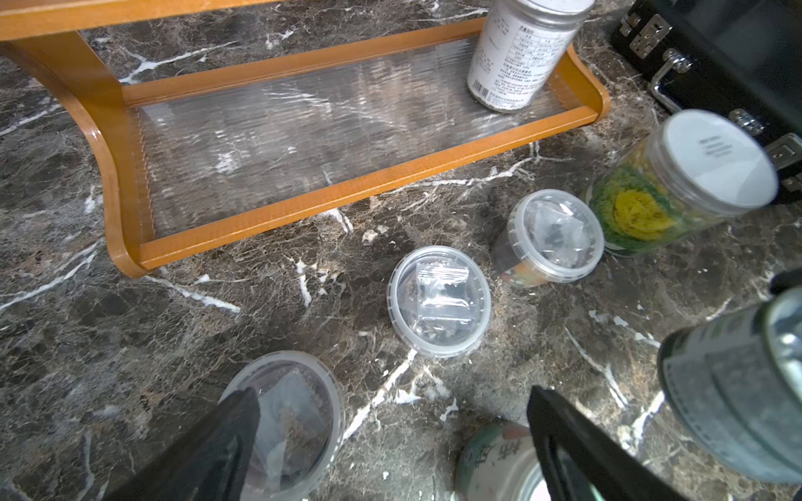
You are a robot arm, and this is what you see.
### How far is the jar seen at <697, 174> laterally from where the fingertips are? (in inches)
right 8.5 inches

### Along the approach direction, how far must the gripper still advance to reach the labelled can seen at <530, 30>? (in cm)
22.1 centimetres

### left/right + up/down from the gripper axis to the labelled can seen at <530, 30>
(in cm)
right 11.4 centimetres / up 13.1 centimetres

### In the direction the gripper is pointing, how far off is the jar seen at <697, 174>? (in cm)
13.6 centimetres

